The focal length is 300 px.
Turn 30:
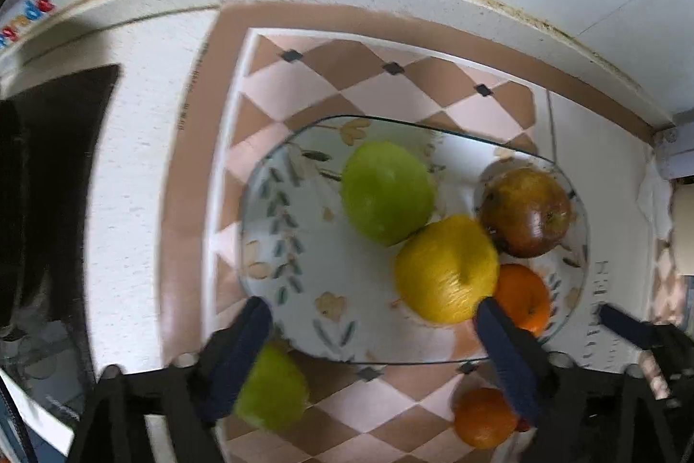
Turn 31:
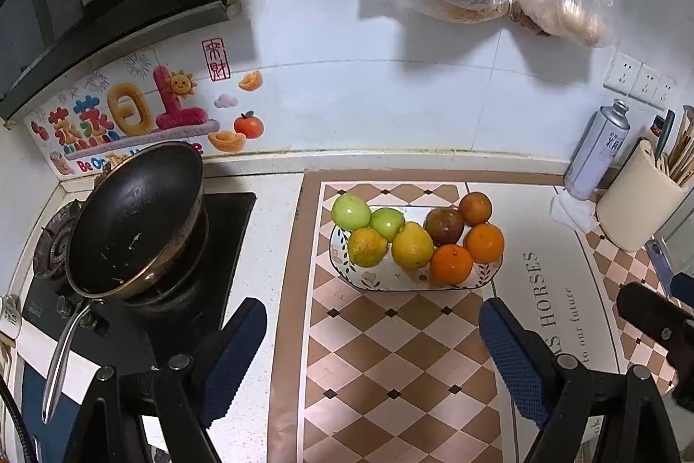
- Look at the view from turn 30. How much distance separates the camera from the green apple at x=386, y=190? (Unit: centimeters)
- about 15.4cm
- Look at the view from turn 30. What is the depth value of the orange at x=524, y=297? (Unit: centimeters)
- about 16.5cm
